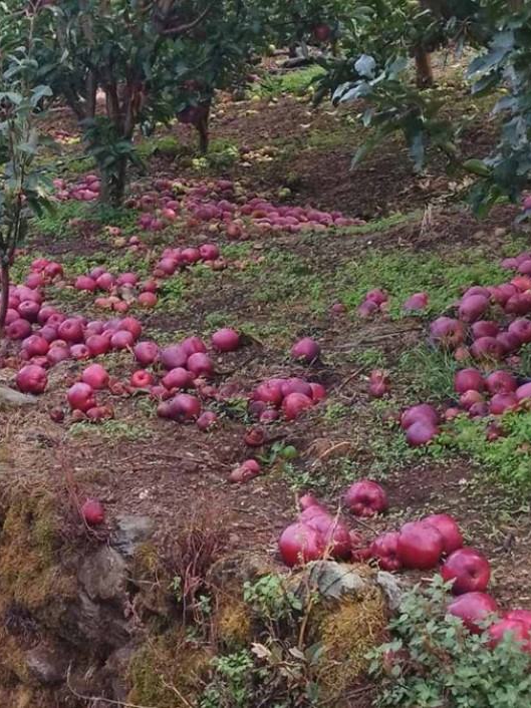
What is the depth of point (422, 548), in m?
3.004
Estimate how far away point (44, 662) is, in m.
3.689
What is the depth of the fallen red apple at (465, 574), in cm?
288.1
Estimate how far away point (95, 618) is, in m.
3.516
